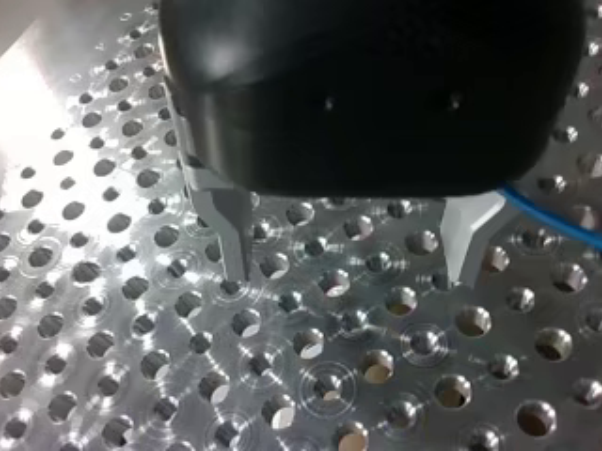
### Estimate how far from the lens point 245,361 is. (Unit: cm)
That's 15.9 cm.

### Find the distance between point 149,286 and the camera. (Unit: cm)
18.0 cm, roughly.

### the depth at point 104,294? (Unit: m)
Close to 0.182 m.

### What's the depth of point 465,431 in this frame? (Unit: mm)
Depth: 138 mm.

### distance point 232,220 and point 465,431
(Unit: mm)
They're about 77 mm apart.

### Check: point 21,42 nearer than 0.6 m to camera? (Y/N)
Y

